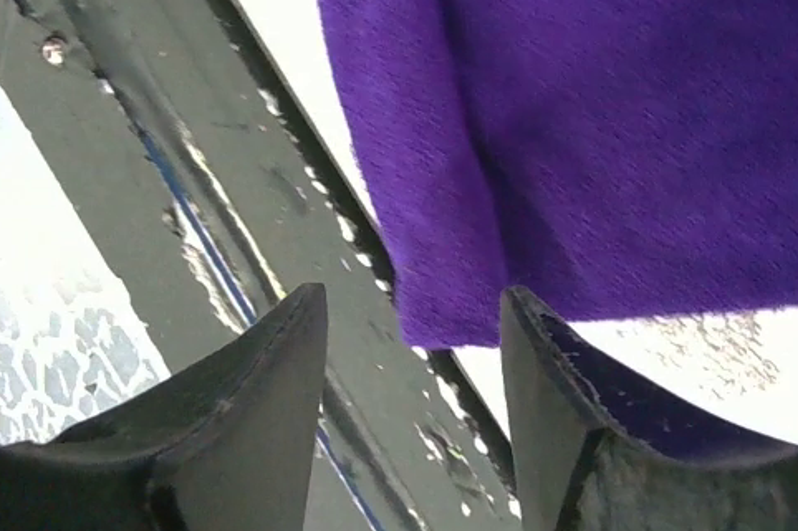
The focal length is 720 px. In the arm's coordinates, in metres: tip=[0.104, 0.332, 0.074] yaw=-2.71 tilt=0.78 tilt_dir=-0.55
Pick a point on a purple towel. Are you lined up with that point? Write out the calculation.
Purple towel: at (717, 32)
Where the gripper would land if it went straight down: (499, 239)
Offset right in the picture ≈ 0.048 m
Offset up in the picture ≈ 0.053 m
Picture right, in the arm's axes = (cos(yaw), sin(yaw)) = (cos(-2.71), sin(-2.71)) = (-0.908, -0.418)
Picture up, in the arm's axes = (-sin(yaw), cos(yaw)) = (0.418, -0.908)
Move = offset right * picture right + offset up * picture up = 0.048 * (-0.908, -0.418) + 0.053 * (0.418, -0.908) = (-0.021, -0.068) m
Goal = tip + move = (0.104, 0.332) + (-0.021, -0.068) = (0.083, 0.264) m
Length of the move = sqrt((-0.021)^2 + (-0.068)^2) = 0.071 m
Lined up (within 0.02 m)? 0.071 >= 0.02, so no
